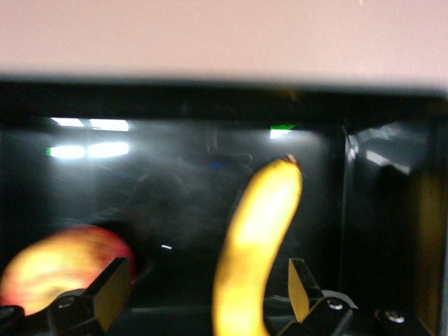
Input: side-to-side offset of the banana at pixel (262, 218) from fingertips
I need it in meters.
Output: Looks like 0.035 m to the right.
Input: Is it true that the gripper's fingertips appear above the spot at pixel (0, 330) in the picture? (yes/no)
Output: Yes.
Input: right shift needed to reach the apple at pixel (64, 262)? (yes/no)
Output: no
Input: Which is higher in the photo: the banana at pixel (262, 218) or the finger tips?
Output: The banana at pixel (262, 218) is higher in the photo.
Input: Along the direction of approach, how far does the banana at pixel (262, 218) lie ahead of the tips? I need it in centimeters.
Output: 2.3 cm in the pointing direction.
